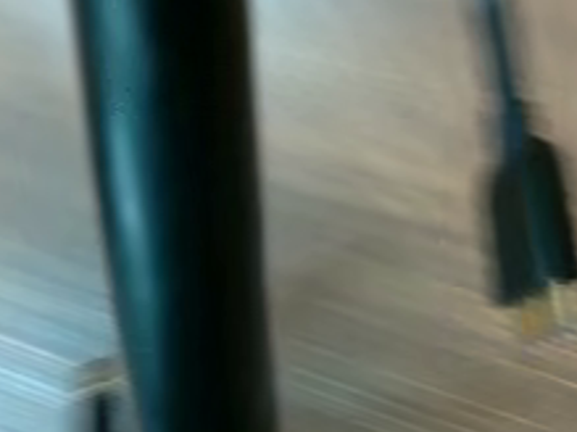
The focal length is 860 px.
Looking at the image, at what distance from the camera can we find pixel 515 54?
8.78 inches

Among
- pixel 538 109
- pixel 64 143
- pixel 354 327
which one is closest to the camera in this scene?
pixel 538 109

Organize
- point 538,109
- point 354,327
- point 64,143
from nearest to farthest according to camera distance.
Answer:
point 538,109 < point 354,327 < point 64,143

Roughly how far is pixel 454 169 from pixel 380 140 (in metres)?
0.022

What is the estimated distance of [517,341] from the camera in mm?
236

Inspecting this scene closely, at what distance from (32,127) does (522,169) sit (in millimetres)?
157

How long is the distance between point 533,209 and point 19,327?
0.592ft

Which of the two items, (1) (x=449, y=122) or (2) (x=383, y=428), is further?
(2) (x=383, y=428)

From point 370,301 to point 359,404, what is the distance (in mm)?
33

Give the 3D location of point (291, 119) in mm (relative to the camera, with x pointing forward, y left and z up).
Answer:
(248, -1, 27)

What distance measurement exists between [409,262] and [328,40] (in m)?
0.066

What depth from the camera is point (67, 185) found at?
0.921ft

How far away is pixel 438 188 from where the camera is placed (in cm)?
23.6

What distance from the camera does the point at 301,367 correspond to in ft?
0.858

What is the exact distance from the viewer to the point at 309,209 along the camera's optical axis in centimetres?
25.1

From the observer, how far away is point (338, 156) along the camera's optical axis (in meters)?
0.245

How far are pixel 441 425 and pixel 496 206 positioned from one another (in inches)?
2.62

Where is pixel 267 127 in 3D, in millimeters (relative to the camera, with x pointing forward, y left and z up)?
(251, 6, 26)

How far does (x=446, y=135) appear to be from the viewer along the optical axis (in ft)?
0.764

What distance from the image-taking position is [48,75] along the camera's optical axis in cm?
27.6

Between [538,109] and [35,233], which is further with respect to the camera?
[35,233]

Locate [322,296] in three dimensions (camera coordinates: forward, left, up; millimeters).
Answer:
(255, -10, -24)

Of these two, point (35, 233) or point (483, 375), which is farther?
point (35, 233)
